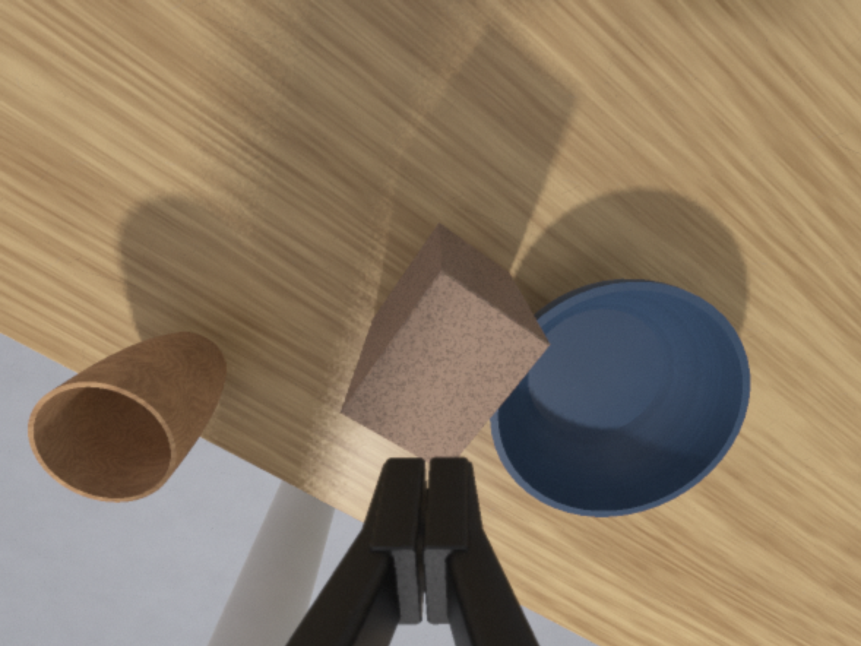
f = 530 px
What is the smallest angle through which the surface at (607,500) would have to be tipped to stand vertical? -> 9°.
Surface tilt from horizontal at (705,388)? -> 61°.
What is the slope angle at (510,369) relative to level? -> 0°.
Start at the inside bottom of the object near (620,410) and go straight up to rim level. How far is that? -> 0.049 m.
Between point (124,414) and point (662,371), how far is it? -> 0.331 m.
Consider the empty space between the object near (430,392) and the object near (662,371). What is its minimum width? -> 0.012 m.
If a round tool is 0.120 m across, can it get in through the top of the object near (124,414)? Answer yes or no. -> No.
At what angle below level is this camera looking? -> 71°.
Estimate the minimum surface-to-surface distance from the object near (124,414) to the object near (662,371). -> 0.154 m.
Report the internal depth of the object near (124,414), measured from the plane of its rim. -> 0.092 m.
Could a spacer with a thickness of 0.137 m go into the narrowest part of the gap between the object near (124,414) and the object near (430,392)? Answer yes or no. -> No.
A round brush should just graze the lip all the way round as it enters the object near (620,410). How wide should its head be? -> 0.141 m.
